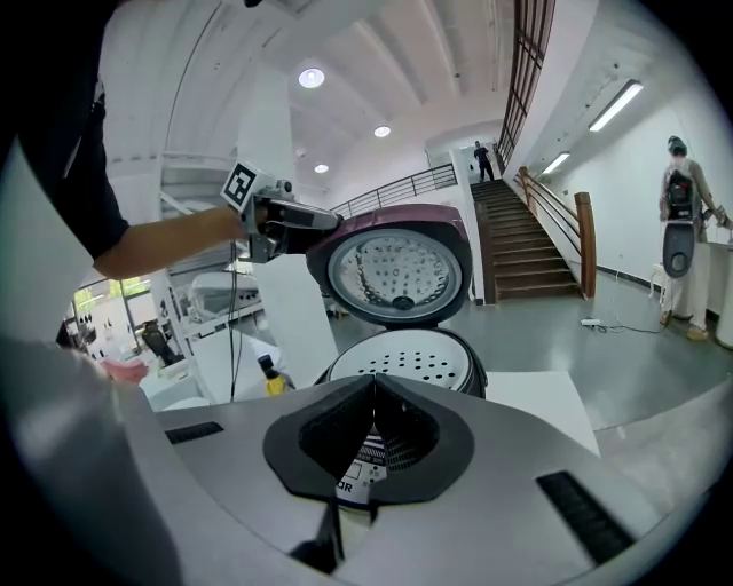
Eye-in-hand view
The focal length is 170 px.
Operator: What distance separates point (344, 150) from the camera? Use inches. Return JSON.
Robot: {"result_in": 231.7}
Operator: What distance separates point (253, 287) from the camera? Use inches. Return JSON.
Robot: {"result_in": 35.1}
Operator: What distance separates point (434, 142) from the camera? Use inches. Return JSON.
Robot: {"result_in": 201.5}
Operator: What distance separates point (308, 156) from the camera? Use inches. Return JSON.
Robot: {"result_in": 210.9}
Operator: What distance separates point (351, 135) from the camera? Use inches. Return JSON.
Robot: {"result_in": 206.9}
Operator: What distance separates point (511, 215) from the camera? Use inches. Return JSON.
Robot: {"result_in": 115.4}
